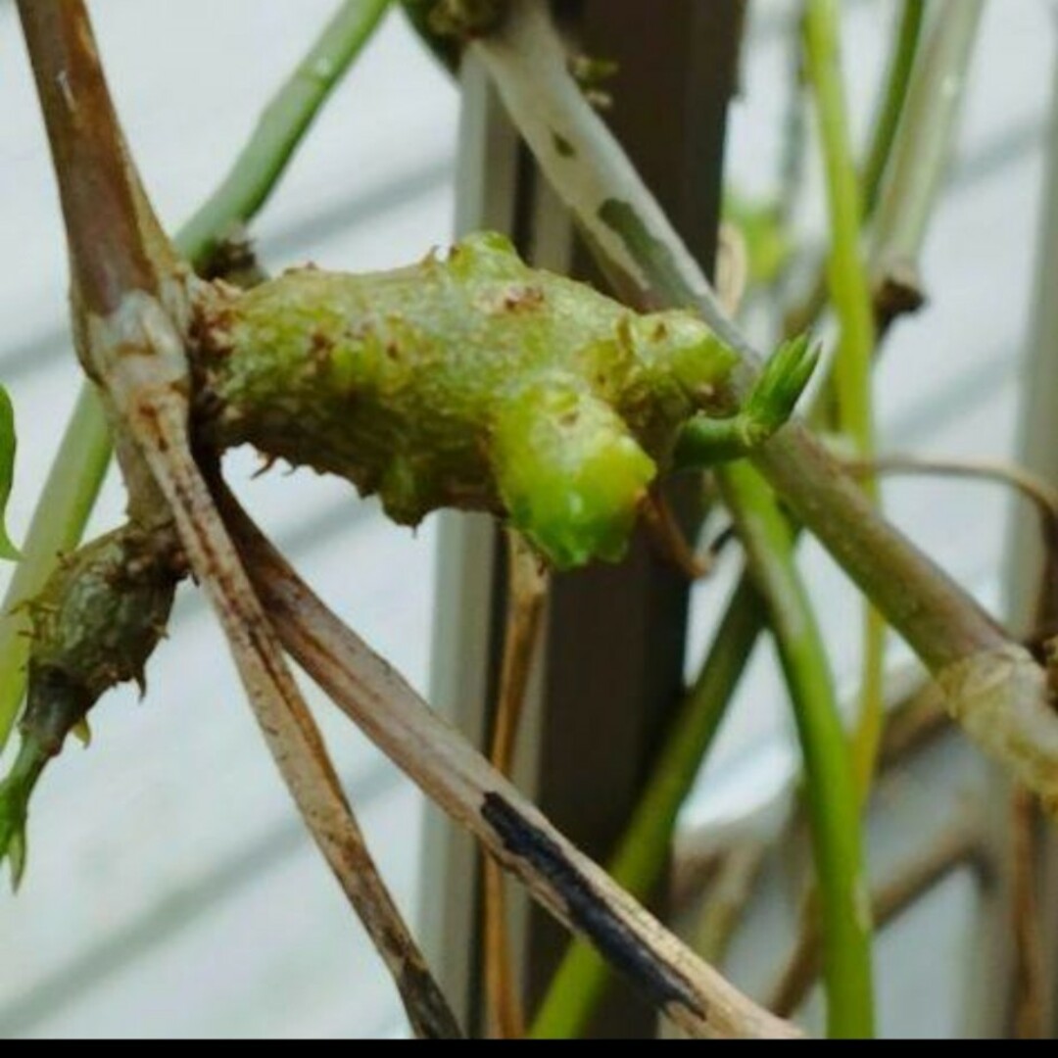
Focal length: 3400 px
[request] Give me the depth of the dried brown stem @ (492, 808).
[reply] 0.207 metres
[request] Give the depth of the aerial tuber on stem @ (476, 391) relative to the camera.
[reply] 0.207 metres
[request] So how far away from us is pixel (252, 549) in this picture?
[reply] 0.217 metres
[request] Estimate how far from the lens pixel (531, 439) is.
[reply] 0.200 metres
